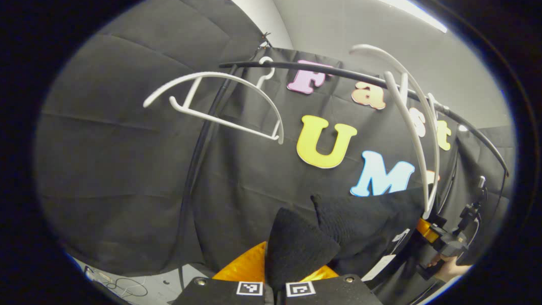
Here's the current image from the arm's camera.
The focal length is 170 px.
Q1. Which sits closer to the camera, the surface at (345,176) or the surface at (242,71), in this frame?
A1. The surface at (345,176) is nearer the lens.

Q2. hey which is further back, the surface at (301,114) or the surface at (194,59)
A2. Farther: the surface at (301,114)

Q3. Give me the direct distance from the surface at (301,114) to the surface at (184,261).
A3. I get 1.566 m.

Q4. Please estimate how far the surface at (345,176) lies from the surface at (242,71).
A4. Close to 1.151 m.

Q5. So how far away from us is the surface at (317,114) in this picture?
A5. The surface at (317,114) sits about 1.011 m away.

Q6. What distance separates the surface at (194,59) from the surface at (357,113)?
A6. Just about 1.059 m.

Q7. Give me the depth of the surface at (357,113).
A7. Approximately 0.929 m.

